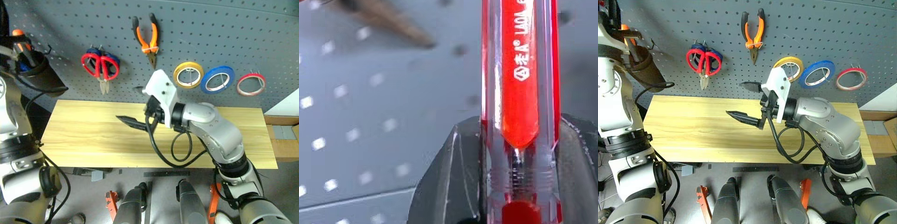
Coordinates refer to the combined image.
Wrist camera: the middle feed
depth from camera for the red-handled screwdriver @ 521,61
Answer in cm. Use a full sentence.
The red-handled screwdriver @ 521,61 appears at a camera distance of 9.1 cm.

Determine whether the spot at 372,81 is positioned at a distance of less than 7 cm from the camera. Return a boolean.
false

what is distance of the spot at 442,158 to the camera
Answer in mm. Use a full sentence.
The distance from the camera to the spot at 442,158 is 80 mm.

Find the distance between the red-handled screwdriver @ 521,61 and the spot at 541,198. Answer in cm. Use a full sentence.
The vector from the red-handled screwdriver @ 521,61 to the spot at 541,198 has a length of 3.7 cm.

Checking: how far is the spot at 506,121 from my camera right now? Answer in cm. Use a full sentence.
From the viewpoint of this photo, the spot at 506,121 is 9.0 cm away.

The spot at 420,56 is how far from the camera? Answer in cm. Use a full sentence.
Seen from the camera, the spot at 420,56 lies at a depth of 16.4 cm.

